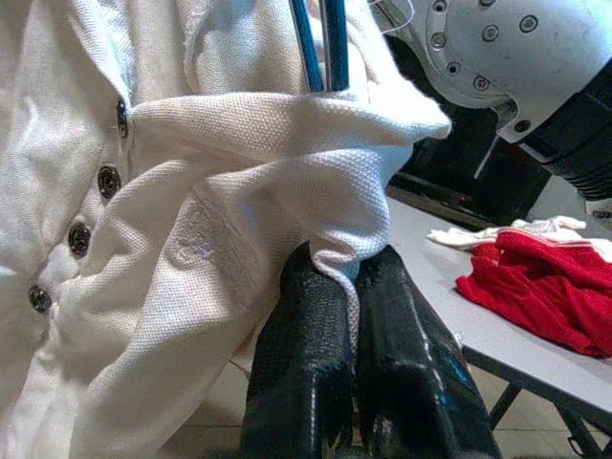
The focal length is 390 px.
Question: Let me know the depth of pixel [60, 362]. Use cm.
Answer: 13.4 cm

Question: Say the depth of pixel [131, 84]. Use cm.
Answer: 10.3 cm

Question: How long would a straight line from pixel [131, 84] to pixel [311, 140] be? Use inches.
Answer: 2.5 in

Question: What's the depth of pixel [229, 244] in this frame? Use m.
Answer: 0.087 m

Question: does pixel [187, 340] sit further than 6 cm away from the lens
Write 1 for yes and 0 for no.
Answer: 1

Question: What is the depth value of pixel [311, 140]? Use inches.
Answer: 2.6 in

